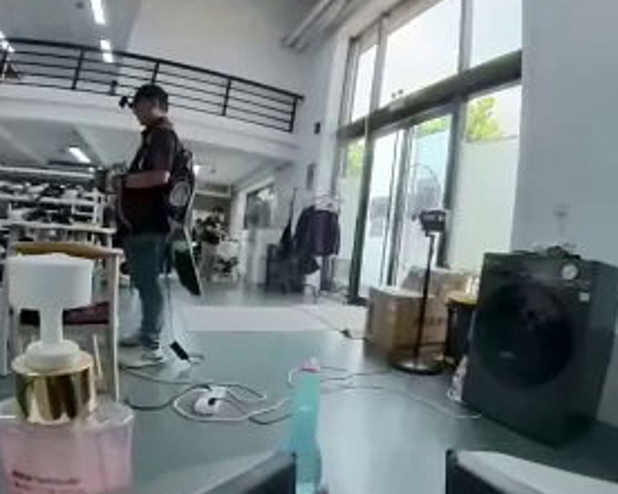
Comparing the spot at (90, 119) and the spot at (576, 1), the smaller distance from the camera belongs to the spot at (576, 1).
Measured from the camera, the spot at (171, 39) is 5.59 m away.
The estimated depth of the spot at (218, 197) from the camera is 8.61 m.
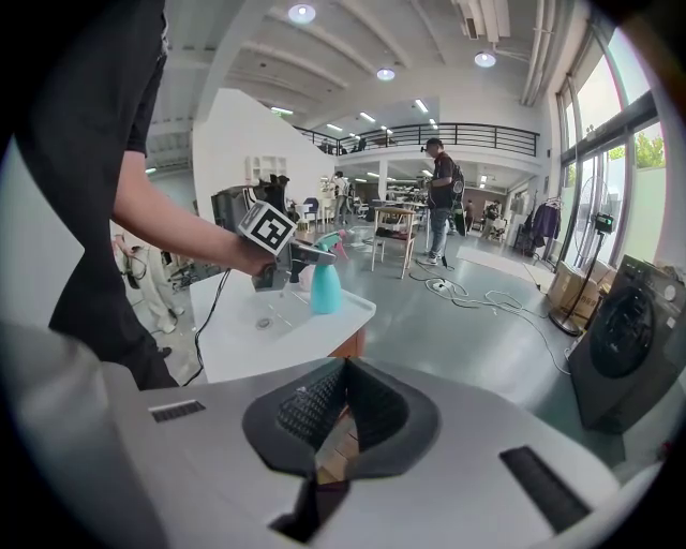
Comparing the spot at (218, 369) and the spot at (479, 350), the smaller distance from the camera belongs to the spot at (218, 369).
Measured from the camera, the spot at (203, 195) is 2.58 m away.
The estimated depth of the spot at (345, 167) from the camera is 5.63 m.
